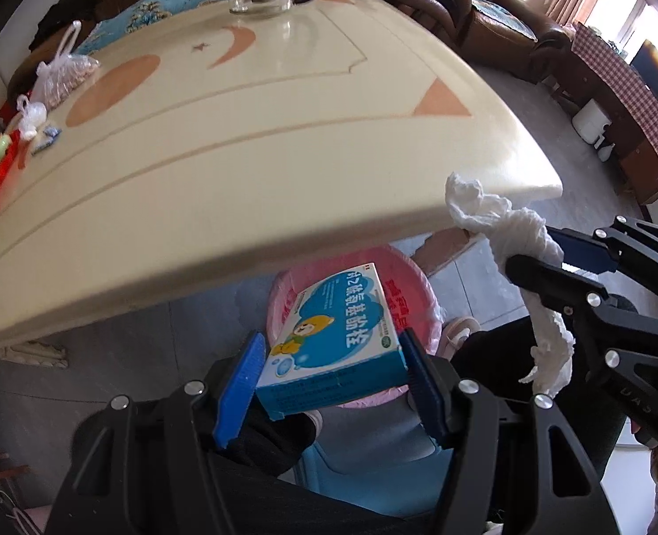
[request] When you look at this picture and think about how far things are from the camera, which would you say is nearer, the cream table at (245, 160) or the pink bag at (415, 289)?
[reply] the cream table
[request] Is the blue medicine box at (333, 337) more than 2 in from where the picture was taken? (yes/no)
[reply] yes
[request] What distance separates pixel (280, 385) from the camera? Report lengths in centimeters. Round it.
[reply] approx. 10 cm
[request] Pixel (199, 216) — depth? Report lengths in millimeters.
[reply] approx. 211 mm
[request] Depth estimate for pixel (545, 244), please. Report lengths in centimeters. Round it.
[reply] approx. 9 cm
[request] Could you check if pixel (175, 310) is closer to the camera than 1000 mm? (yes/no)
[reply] yes
